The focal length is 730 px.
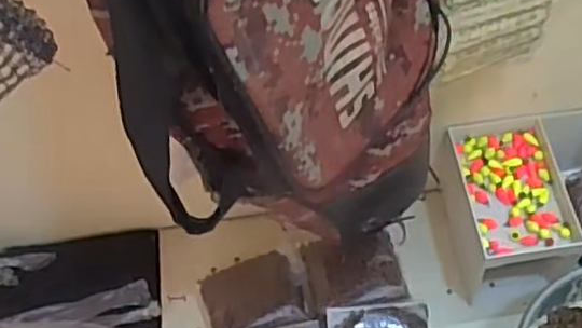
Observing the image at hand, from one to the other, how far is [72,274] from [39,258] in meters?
0.040

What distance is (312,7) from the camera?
35.0 cm

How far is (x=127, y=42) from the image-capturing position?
33.9 centimetres

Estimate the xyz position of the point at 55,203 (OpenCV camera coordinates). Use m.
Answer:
(-0.230, 0.040, 0.731)

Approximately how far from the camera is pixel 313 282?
69.2 centimetres

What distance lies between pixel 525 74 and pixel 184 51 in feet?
1.325

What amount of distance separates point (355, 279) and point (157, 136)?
13.59 inches

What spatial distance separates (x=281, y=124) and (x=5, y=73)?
17.0 centimetres

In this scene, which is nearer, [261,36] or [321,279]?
[261,36]

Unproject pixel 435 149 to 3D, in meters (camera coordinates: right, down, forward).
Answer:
(0.139, -0.014, 0.693)

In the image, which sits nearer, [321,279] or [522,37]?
[522,37]

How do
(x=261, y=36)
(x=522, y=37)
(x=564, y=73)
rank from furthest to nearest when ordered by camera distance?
(x=564, y=73) > (x=522, y=37) > (x=261, y=36)

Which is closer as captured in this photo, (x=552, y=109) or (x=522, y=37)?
(x=522, y=37)

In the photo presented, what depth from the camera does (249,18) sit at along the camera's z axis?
33.6 cm

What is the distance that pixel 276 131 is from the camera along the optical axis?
381 millimetres

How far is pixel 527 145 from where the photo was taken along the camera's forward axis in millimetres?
682

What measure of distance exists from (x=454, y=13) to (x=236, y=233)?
0.354 metres

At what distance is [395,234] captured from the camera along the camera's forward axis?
0.724m

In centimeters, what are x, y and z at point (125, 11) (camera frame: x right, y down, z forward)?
(-7.2, -6.6, 33.1)

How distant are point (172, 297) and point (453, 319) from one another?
0.273m

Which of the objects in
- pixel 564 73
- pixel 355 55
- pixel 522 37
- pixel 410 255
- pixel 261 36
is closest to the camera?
pixel 261 36

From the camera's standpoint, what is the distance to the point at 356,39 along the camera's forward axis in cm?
39.9

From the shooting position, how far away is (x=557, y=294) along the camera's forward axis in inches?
23.14
